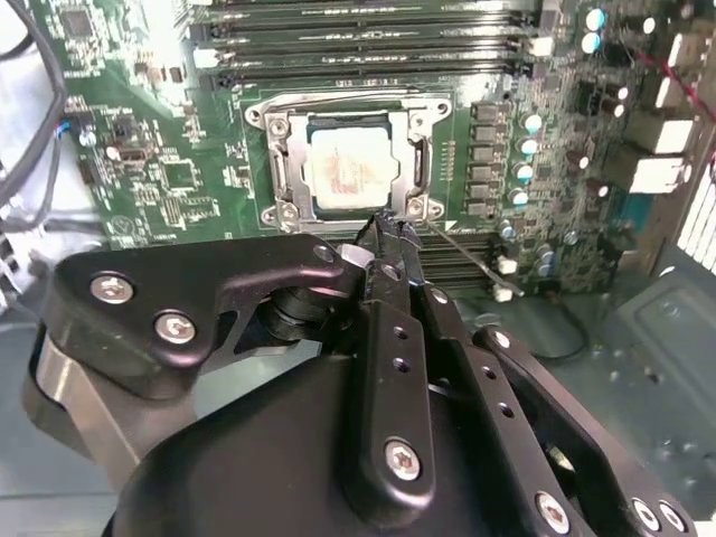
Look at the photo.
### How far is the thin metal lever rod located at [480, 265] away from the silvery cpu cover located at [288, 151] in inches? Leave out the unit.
5.1

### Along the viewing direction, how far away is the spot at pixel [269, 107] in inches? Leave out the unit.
8.6

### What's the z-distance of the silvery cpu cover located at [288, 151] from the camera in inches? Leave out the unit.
9.1

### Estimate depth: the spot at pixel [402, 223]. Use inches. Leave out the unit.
6.4

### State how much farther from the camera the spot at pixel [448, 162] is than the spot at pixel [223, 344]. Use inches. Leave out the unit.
5.7

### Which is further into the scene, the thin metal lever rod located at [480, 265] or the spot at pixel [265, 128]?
thin metal lever rod located at [480, 265]

